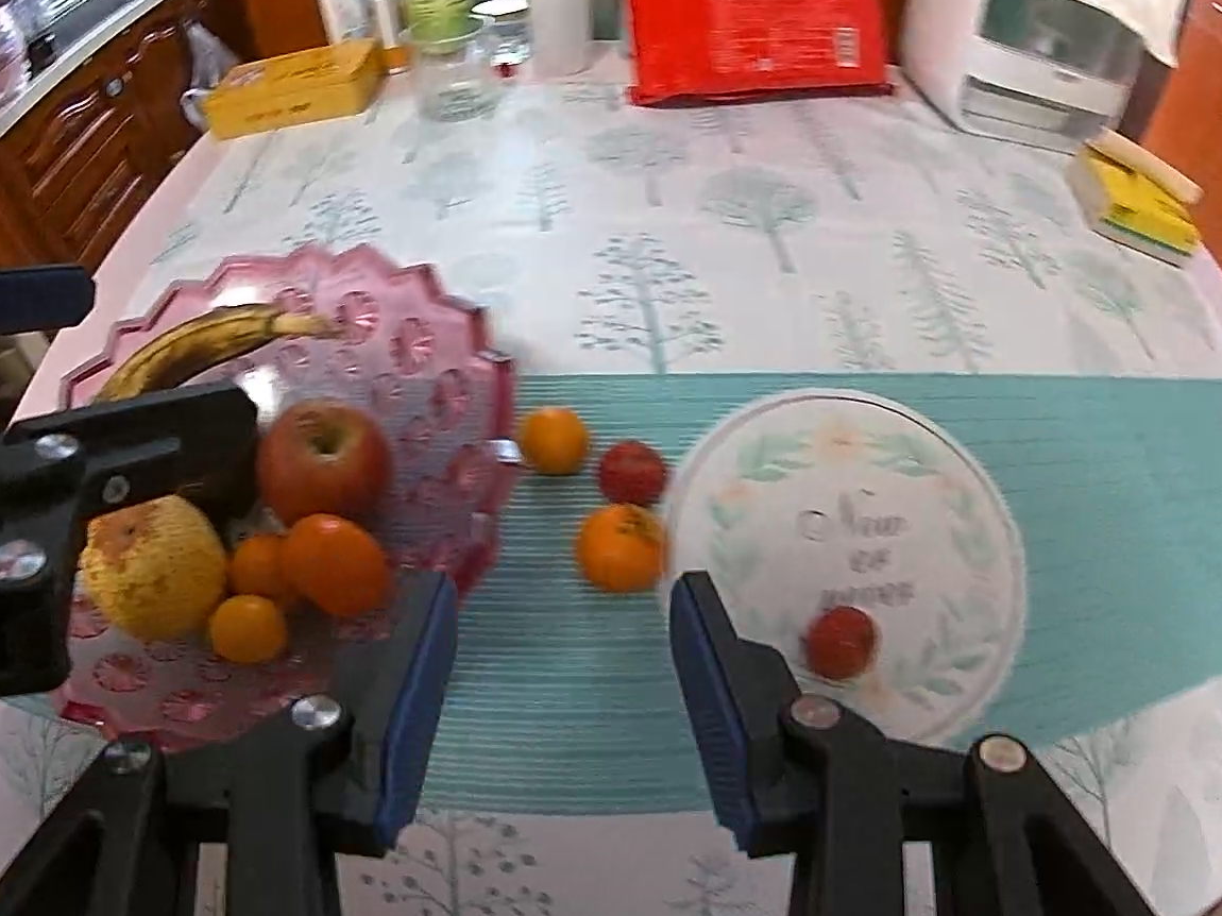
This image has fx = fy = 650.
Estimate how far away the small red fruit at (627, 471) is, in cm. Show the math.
Real span ≈ 3.3 cm
Edge pixels: (597, 467), (666, 478)
Span in pixels = √((666 - 597)² + (478 - 467)²) = 70 px
Depth = focal length · real span / span in pixels = 650 · 3.3 / 70 = 30.6 cm
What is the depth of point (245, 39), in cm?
171.1
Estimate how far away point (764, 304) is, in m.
0.397
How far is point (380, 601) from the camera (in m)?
0.255
